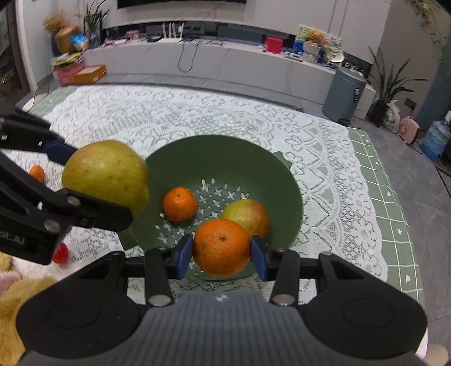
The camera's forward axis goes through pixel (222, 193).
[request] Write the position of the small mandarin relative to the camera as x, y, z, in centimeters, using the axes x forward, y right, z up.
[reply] (26.5, -5.3, -1.9)
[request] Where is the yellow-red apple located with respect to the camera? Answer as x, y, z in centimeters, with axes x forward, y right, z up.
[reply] (23.6, 2.9, -2.9)
